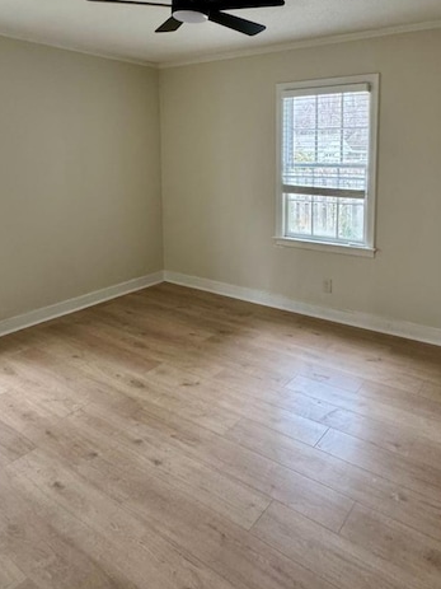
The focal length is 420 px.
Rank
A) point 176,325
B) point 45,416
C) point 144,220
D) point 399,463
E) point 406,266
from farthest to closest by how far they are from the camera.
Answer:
point 144,220, point 176,325, point 406,266, point 45,416, point 399,463

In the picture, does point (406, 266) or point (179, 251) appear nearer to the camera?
point (406, 266)

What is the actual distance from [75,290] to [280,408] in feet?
8.53

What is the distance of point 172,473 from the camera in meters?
2.38

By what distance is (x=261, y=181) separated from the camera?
4142 millimetres

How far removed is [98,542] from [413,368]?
2.26m

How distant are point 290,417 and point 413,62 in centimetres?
276

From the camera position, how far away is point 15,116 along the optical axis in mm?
3617

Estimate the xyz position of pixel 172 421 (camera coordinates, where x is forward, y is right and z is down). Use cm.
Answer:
(277, -26, 69)

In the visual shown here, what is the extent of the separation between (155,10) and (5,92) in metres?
1.58

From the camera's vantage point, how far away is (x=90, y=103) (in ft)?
13.4

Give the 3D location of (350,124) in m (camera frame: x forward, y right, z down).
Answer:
(3.42, 1.15, -1.50)

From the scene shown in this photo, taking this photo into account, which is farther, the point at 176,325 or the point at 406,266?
the point at 176,325

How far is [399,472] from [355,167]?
7.66 ft

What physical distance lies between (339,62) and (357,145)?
0.75 metres

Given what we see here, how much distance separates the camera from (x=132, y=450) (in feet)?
8.40

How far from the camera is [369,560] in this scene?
1881 millimetres

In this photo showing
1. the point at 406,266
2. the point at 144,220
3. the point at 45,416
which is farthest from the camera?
the point at 144,220

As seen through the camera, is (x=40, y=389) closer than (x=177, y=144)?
Yes

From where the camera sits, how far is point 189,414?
9.29ft

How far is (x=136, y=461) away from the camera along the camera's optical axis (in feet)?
8.14

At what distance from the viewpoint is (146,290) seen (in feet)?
16.7

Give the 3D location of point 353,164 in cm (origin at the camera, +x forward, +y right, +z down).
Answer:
(351, 119, -115)
